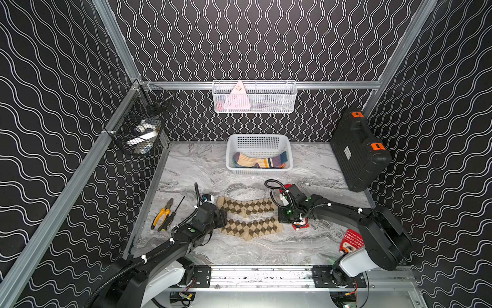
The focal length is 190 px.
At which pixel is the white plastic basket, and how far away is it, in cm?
(249, 154), 115.8 cm
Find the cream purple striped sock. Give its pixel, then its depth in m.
(239, 159), 1.104 m
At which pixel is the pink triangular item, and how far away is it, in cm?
(238, 99), 87.8 cm
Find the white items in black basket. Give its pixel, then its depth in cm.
(143, 141), 74.4 cm
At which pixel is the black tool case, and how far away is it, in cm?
(355, 153), 93.5 cm
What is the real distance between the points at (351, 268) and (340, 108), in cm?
81.4
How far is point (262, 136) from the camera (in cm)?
124.0
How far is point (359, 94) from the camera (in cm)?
100.4
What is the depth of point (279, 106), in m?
0.908
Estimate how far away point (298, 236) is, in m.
0.866
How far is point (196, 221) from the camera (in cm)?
67.8
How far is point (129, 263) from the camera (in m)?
0.456
